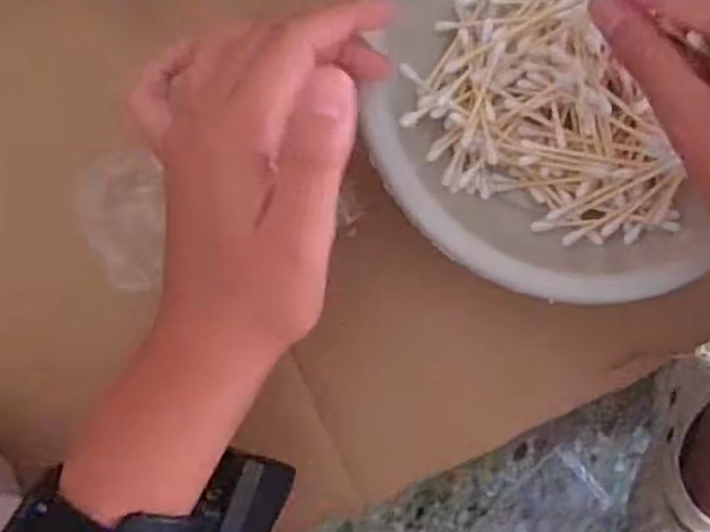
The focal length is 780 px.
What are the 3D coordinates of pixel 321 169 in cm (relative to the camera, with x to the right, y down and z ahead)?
(-0.9, -3.1, 25.1)

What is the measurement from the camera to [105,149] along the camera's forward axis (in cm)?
37.5

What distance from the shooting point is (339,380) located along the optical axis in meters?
0.396

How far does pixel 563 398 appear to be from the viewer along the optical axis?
0.375 metres

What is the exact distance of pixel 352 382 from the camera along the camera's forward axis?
0.396 meters

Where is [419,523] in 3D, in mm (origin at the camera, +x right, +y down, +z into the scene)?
(71, 260, 801)

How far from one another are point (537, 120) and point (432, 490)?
1.781ft

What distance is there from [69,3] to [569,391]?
29.7 cm

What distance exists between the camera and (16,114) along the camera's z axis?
0.384 m

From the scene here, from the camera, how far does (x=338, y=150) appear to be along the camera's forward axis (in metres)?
0.246

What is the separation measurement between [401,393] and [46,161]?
19.6cm

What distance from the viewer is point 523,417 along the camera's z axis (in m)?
0.379

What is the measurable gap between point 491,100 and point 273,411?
18.0 cm

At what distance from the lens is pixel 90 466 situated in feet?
0.937

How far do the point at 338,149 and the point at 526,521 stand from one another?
64.2 centimetres

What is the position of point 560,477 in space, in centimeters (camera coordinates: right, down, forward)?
(21.5, 21.7, 78.5)

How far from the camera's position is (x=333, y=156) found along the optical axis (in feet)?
0.812
